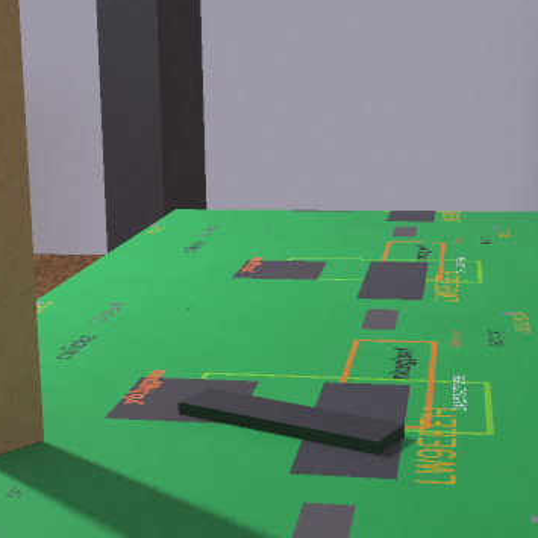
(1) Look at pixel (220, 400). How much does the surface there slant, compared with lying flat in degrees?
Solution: 0 degrees
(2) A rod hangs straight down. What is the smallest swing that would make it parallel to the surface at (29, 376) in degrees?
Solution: 0 degrees
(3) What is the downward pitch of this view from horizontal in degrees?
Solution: 12 degrees
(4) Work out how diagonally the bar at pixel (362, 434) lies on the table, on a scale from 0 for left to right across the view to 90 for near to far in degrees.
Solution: 32 degrees
